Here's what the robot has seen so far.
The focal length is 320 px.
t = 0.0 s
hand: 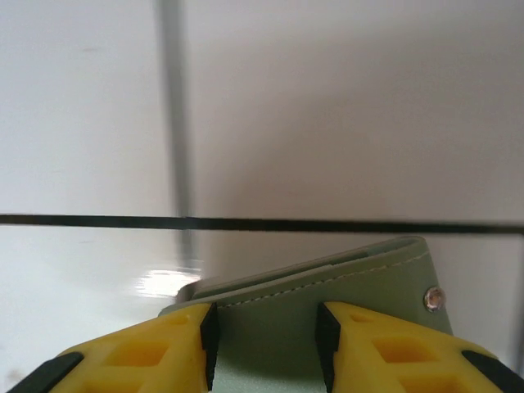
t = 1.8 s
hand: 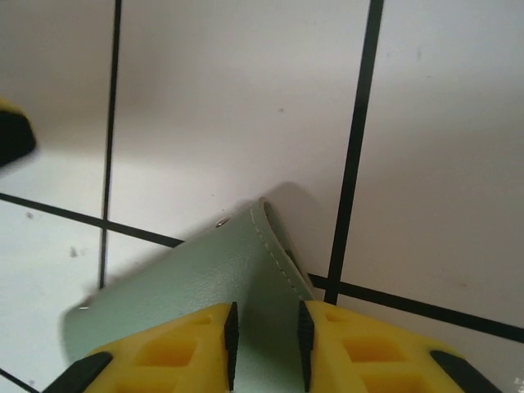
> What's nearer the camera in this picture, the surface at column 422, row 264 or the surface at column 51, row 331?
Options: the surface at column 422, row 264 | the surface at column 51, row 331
the surface at column 422, row 264
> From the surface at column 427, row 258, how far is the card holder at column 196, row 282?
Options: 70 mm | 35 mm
70 mm
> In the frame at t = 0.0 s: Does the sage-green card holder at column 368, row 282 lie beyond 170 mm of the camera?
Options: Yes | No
No
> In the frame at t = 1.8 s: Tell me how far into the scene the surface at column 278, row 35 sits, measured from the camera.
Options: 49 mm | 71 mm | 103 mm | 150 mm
103 mm
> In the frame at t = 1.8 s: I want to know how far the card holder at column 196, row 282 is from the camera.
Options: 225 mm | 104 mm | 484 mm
104 mm
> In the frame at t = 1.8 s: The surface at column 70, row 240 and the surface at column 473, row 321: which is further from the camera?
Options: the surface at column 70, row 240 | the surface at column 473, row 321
the surface at column 70, row 240
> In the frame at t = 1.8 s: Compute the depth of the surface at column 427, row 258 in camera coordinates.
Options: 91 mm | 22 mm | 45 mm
91 mm
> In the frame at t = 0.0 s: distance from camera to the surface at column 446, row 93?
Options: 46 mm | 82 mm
82 mm
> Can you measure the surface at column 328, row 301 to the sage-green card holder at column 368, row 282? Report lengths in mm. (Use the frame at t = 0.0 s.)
12 mm
